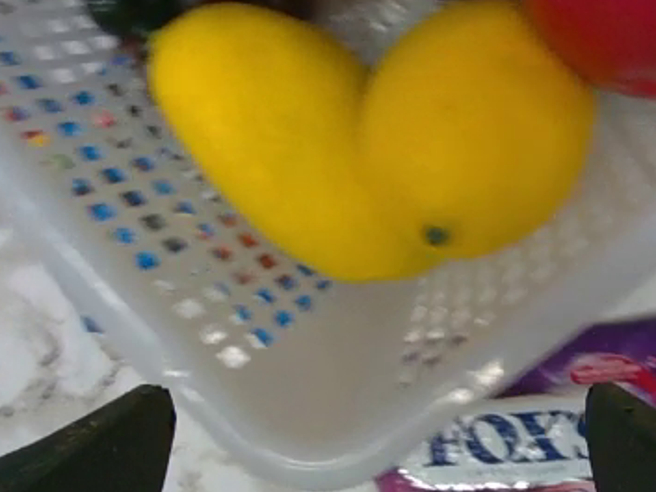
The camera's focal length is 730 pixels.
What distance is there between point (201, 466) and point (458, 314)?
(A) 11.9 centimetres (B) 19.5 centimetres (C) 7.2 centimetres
B
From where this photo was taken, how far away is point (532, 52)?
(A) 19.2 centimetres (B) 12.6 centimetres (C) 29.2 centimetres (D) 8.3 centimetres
A
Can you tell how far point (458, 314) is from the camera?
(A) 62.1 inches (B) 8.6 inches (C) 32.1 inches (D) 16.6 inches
B
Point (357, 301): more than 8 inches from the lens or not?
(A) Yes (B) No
A
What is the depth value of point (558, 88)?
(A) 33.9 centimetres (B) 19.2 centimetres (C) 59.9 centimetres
B
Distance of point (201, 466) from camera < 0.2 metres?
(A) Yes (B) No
B
